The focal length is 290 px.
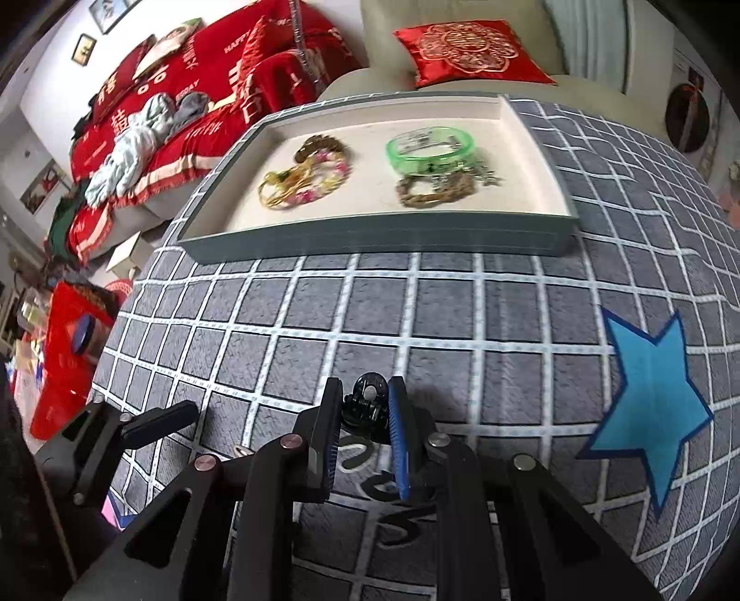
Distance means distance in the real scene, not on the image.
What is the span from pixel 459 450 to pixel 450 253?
125 mm

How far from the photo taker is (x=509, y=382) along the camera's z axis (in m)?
0.125

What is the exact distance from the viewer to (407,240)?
0.541ft

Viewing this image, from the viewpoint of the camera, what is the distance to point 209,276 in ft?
0.704

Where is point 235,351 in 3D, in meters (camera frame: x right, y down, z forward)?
(-0.083, 0.023, 0.172)

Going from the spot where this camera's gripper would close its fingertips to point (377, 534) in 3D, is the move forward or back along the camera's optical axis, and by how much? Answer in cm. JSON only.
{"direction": "back", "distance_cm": 2.4}

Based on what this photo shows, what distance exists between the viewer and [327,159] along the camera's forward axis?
0.798 feet

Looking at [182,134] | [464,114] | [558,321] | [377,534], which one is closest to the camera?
[377,534]

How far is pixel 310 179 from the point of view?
0.234 m

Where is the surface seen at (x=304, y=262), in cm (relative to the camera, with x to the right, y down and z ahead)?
(-4.0, -3.7, 19.3)

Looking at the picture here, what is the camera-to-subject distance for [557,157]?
192 mm

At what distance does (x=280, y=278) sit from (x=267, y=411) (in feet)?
0.300

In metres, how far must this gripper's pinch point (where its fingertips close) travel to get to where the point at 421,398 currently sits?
0.028

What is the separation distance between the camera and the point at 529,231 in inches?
5.39

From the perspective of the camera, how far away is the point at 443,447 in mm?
76

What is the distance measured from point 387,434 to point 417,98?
12.51 inches

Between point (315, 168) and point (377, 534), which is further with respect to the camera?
point (315, 168)

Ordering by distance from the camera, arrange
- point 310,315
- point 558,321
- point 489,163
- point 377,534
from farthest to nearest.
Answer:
point 489,163
point 310,315
point 558,321
point 377,534

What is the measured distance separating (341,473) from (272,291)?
0.125 m

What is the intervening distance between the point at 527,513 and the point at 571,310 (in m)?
0.127

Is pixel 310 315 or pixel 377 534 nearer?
pixel 377 534

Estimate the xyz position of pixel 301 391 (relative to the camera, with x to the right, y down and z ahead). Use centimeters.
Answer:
(-3.3, 4.1, 14.9)

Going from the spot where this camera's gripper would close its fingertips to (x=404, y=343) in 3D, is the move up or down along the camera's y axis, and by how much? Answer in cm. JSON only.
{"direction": "up", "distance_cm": 2.2}

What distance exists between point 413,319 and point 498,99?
26.9 cm

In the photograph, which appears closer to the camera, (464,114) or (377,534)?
(377,534)

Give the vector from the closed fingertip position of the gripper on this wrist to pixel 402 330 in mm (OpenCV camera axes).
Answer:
(20, -29, 23)

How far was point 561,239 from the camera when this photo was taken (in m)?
0.134
